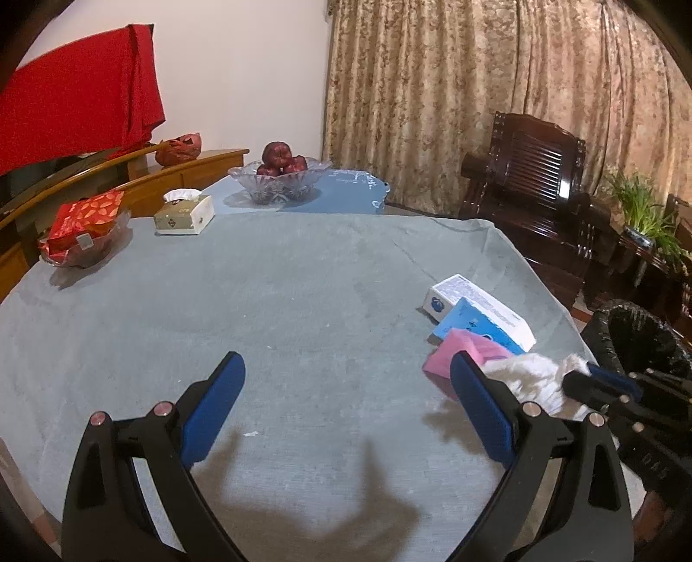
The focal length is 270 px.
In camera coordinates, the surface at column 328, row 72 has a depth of 199 centimetres.
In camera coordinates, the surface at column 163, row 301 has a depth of 30 centimetres.
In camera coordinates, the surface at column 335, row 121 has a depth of 222 centimetres.
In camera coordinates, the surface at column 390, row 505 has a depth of 13 centimetres.
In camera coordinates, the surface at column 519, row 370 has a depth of 13 centimetres.
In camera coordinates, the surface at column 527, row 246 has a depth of 110 centimetres.
